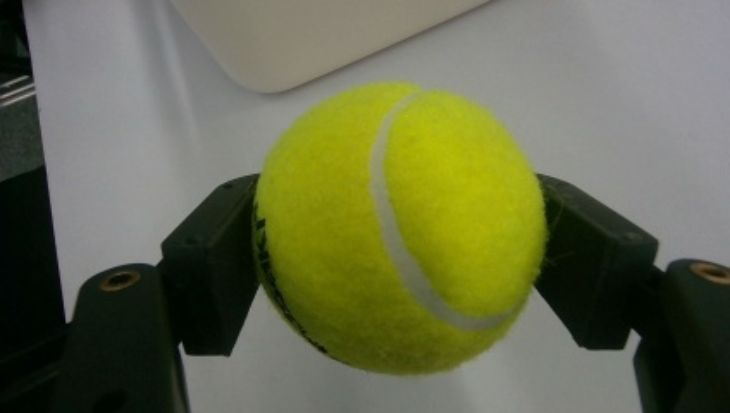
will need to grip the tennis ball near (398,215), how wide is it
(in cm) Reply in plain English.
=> That'd be about 6.2 cm.
